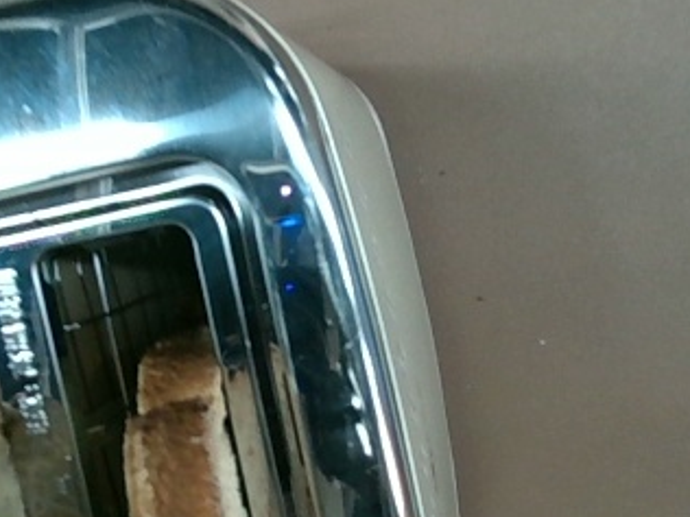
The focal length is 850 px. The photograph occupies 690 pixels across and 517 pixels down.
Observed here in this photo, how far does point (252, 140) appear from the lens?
170 mm

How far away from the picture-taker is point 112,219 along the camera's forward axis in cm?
17.4

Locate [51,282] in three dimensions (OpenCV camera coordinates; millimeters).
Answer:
(-65, 5, 182)

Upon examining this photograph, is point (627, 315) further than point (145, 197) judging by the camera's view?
Yes

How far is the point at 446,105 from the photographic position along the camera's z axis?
1.126 feet

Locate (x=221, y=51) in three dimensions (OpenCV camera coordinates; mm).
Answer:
(-25, -41, 168)

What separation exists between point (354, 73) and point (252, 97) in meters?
0.184

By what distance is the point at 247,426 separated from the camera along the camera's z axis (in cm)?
17.7

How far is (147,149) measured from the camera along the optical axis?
0.559ft

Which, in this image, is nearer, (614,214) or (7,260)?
(7,260)

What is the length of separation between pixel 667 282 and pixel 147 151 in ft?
0.785

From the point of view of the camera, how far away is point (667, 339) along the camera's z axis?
1.128ft

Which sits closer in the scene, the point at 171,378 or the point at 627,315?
the point at 171,378

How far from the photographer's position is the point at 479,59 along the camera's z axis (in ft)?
1.115

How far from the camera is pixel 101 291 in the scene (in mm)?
195

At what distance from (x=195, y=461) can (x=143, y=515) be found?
0.014m

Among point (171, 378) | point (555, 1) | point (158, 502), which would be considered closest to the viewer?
point (158, 502)

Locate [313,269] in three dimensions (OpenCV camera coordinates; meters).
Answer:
(-0.007, 0.002, 0.173)

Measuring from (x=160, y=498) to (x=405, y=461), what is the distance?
0.056 meters

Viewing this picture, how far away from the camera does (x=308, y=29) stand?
34.6 cm

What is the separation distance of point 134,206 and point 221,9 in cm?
4.4

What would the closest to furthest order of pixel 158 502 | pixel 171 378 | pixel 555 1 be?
pixel 158 502, pixel 171 378, pixel 555 1

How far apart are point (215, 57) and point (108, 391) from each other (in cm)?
8.3
